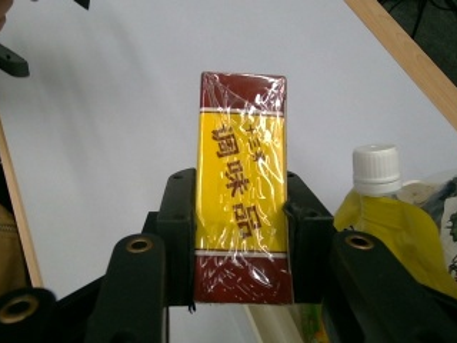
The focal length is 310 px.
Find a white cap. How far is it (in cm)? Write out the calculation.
Pixel: (376, 175)
Endpoints: (377, 145), (377, 195)
Size in the image = 195 − 145 = 50 px
Real size ≈ 2.4 cm
Depth = focal length × real size ÷ size in the image = 310 × 2.4 ÷ 50 = 14.9 cm
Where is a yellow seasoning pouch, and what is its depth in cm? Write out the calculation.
Pixel: (242, 265)
Endpoints: (243, 75), (243, 302)
Size in the image = 302 − 75 = 227 px
Real size ≈ 6.5 cm
Depth = focal length × real size ÷ size in the image = 310 × 6.5 ÷ 227 = 8.9 cm
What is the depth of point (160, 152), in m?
0.355
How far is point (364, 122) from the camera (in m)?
0.387
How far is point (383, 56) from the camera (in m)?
0.431
